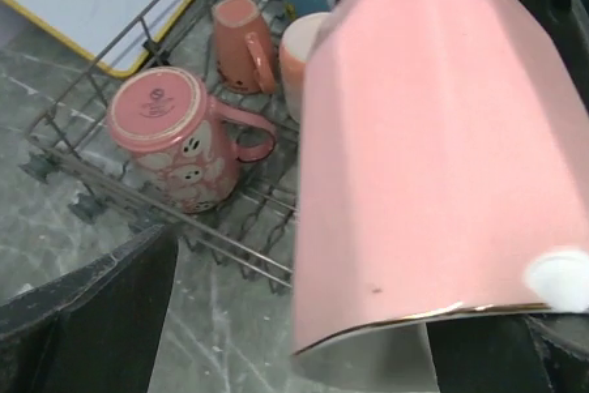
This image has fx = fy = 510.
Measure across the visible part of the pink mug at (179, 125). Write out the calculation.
Real span ≈ 13.5 cm
Opposite edges: (131, 78), (237, 181)
Span in pixels = √((237 - 131)² + (181 - 78)²) = 148 px
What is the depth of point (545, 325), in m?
0.086
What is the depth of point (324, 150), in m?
0.126
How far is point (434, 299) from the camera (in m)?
0.092
